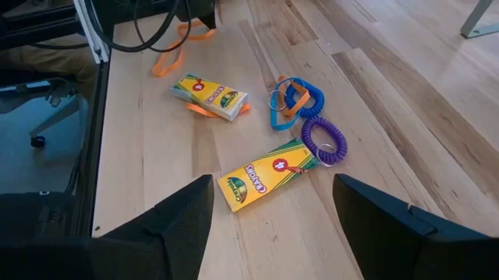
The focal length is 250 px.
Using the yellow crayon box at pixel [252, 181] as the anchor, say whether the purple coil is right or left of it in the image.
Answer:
right
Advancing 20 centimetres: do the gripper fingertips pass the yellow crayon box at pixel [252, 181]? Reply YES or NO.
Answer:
YES
